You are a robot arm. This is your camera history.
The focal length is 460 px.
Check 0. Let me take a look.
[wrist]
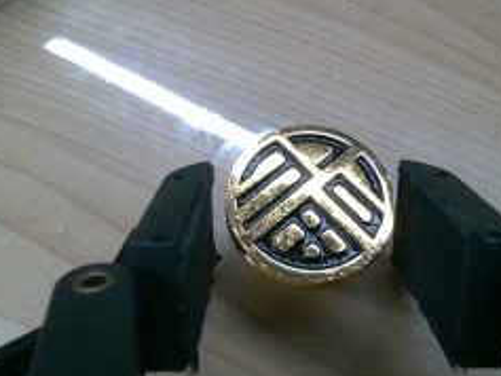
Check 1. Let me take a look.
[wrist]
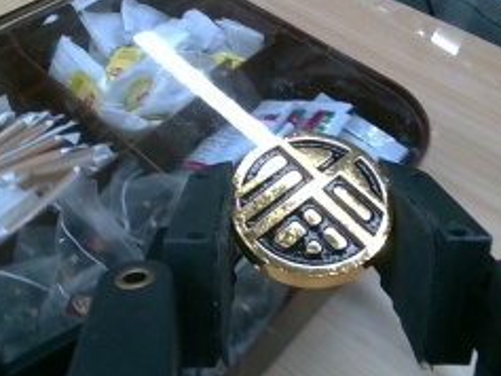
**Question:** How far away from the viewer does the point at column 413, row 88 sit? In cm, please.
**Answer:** roughly 34.0 centimetres

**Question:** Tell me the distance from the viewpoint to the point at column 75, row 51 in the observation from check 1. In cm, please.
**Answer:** roughly 30.5 centimetres

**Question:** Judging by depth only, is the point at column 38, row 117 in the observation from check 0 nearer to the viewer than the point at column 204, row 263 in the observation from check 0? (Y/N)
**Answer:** N

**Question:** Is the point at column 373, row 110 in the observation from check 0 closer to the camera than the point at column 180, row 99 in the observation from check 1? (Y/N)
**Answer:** Y

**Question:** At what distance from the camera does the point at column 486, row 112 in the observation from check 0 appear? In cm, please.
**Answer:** roughly 12.8 centimetres

